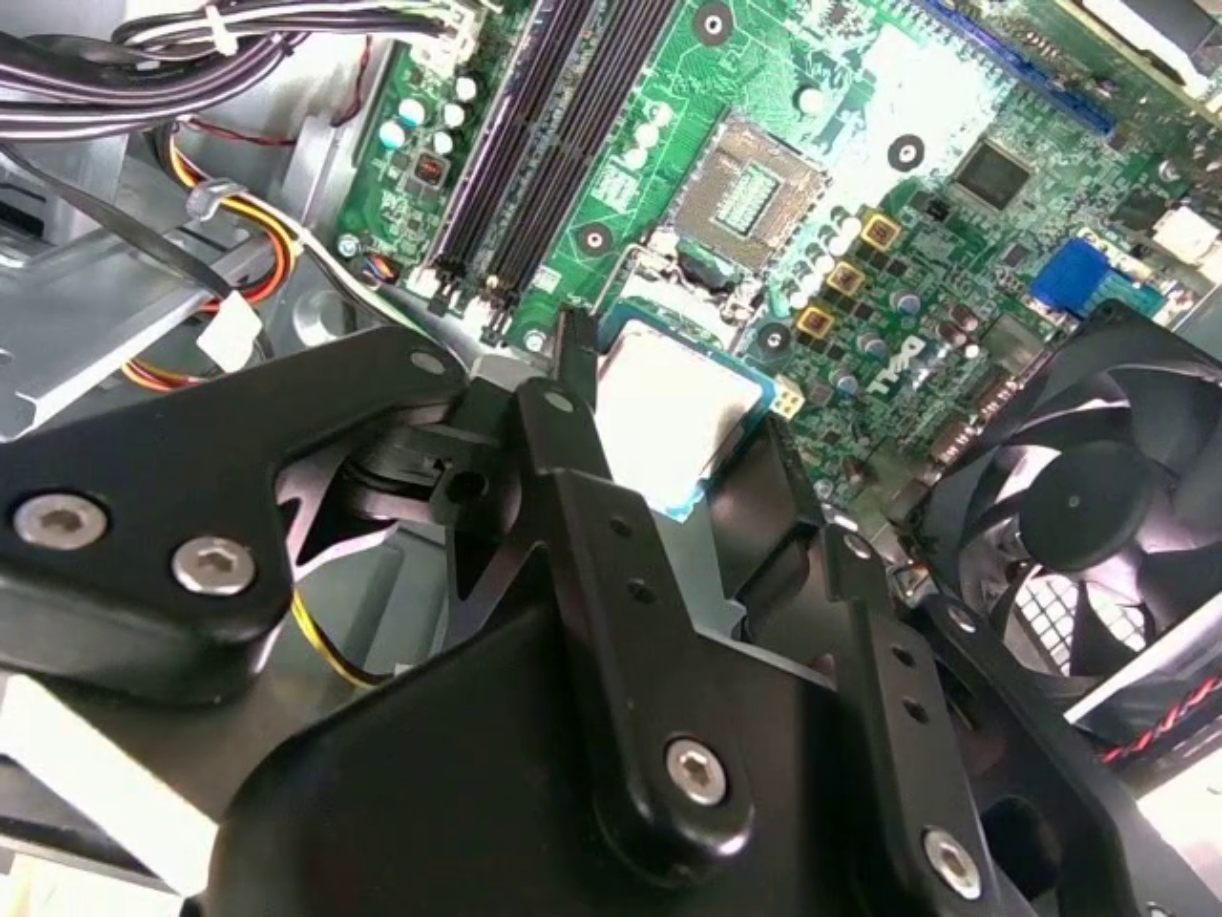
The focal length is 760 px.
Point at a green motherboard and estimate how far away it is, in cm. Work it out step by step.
Pixel: (898, 134)
Endpoints: (342, 254), (1163, 254)
Span in pixels = 1163 - 342 = 821 px
True span ≈ 27.7 cm
Distance from the camera = focal length · true span / span in pixels = 760 · 27.7 / 821 = 25.6 cm
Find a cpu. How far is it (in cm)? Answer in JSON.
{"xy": [673, 405], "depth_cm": 14.8}
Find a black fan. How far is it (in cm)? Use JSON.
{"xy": [1108, 518], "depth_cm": 18.8}
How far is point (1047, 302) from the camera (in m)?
0.27
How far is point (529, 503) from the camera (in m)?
0.09
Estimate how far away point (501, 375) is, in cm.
29.6
